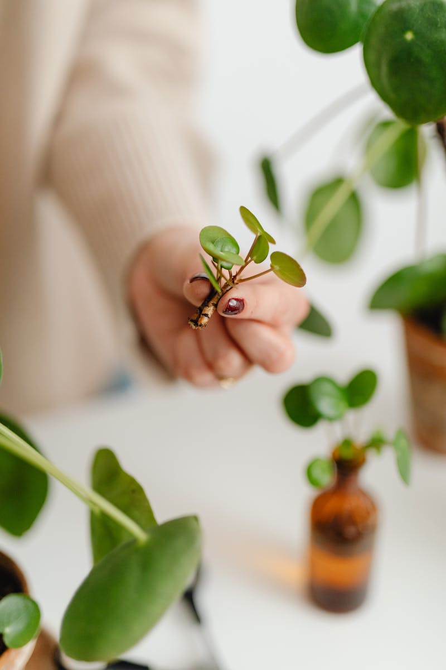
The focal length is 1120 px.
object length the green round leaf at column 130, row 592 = 8.1 cm.
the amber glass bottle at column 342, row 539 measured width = 4.0 cm.
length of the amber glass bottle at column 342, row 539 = 9.6 cm.
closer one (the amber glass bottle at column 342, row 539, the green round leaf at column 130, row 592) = The green round leaf.
